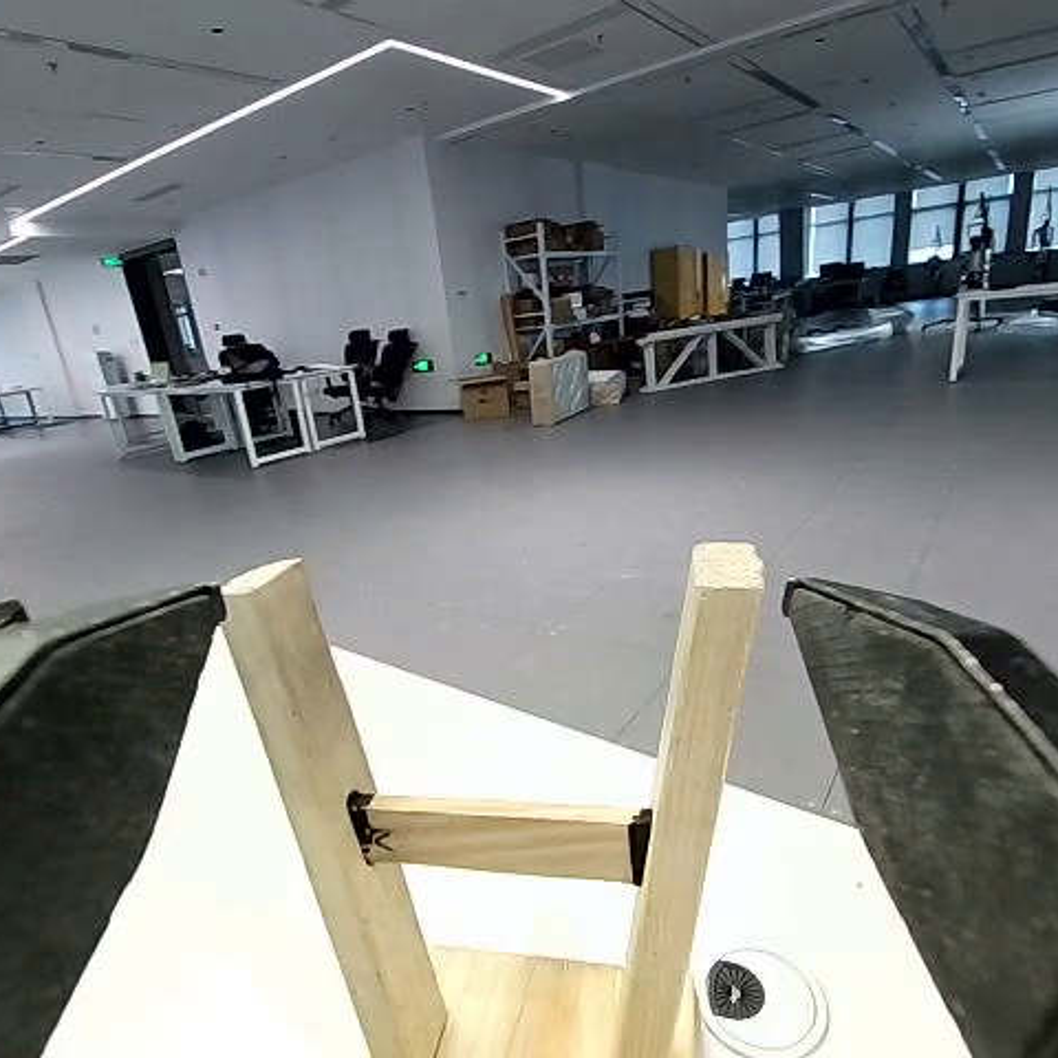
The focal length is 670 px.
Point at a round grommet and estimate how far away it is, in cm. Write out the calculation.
Position in the image: (739, 995)
Opposite edges: (702, 1003), (827, 1003)
Apparent size = 827 - 702 = 125 px
Actual size ≈ 5.0 cm
Depth = focal length * actual size / apparent size = 670 * 5.0 / 125 = 26.8 cm
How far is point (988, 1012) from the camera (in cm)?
6.1
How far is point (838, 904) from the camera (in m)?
0.313
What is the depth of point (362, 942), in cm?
20.0
